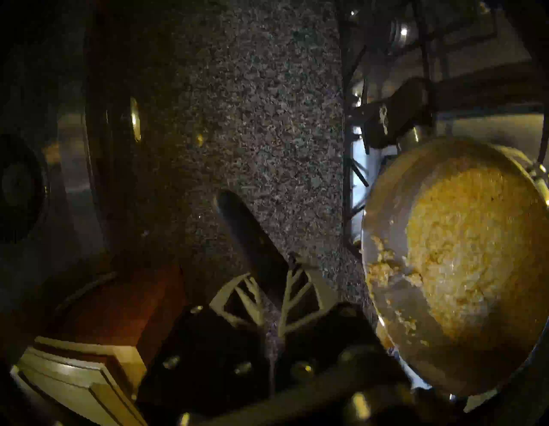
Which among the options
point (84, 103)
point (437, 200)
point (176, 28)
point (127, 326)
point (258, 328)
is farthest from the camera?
point (176, 28)

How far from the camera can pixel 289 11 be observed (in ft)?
1.420

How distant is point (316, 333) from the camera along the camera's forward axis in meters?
0.066

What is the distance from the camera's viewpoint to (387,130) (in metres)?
0.184

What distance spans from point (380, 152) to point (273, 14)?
42.2 cm

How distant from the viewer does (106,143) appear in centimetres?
43.5

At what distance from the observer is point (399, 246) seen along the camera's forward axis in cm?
24.4

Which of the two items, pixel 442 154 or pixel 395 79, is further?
pixel 395 79

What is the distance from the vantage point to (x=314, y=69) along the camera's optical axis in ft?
1.564

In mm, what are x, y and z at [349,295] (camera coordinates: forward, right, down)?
(573, 224, 240)

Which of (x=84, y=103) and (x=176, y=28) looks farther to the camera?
(x=176, y=28)

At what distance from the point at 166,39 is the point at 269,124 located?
0.315 meters

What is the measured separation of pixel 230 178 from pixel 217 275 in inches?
10.48

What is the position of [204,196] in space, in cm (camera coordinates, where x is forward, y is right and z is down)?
(50.9, -16.5, -3.7)

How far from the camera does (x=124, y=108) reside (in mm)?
430

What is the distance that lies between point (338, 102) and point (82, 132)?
0.603m

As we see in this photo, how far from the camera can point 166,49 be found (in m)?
0.415

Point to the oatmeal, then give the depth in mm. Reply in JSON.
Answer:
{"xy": [463, 253], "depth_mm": 167}
